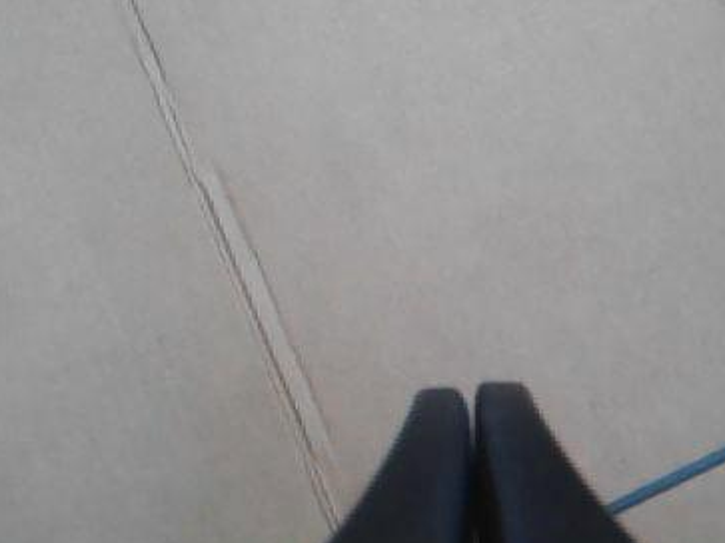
Prompt: What is the distance between the camera and the surface at (100, 280)?
Response: 31.1cm.

Prompt: Guess how far the surface at (210, 240) is from the lens.
Response: 30.9cm.

Prompt: Please tell me the depth of the surface at (34, 286) as seen from the camera.
Response: 31.3cm.

Prompt: Has the surface at (216, 288) got more than 50cm of space between it and the camera? (Y/N)
Response: N.

Prompt: Find the distance between the surface at (156, 192) and the camera.
Response: 31.3cm.

Prompt: Depth of the surface at (608, 394) from the viewer?
Response: 29.2cm.

Prompt: Check: the surface at (252, 350) nearer than 60cm to camera? (Y/N)
Response: Y.

Prompt: If you stretched a string from the surface at (216, 288) straight to the surface at (100, 280), how long would it be?
Response: 3.5cm.

